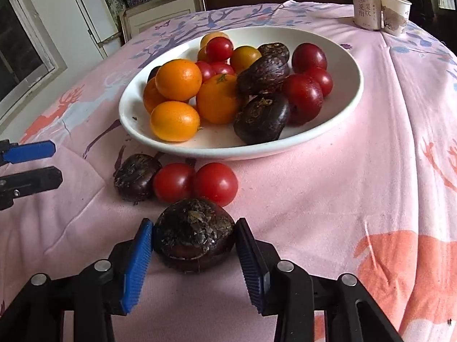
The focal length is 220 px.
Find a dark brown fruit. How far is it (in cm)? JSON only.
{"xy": [194, 230], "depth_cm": 10.5}
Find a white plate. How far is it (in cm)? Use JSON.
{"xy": [216, 142], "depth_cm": 17.9}
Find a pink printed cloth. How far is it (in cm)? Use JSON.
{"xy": [381, 199], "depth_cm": 10.7}
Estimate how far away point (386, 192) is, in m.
0.108
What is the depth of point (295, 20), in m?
0.367
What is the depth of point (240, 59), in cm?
21.3
